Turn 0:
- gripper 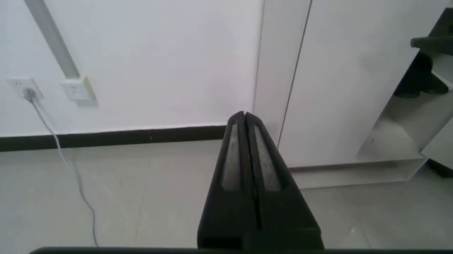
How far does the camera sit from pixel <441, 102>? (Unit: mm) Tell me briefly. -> It's about 541mm away.
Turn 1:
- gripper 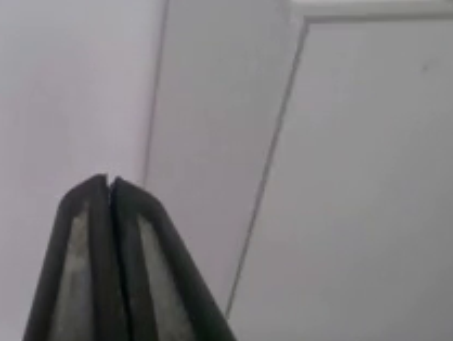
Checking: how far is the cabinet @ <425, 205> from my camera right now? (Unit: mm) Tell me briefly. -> 478mm or so.
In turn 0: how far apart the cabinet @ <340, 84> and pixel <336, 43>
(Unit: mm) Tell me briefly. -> About 84mm apart.
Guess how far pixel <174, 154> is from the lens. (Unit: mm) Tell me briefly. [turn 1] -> Somewhere near 589mm.
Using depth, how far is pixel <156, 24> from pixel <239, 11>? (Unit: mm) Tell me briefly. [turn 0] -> It comes to 195mm.
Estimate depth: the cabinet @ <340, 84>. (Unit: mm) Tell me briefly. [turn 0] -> It's about 416mm away.
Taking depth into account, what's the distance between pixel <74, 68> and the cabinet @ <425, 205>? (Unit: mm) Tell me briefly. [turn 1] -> It's about 304mm.
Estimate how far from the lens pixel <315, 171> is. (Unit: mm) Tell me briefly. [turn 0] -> Maybe 682mm.
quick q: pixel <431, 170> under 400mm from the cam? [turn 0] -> no
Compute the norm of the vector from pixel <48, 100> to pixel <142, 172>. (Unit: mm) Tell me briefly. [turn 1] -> Just about 124mm.
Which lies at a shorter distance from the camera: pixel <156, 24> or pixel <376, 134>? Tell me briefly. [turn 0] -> It looks like pixel <156, 24> is nearer.
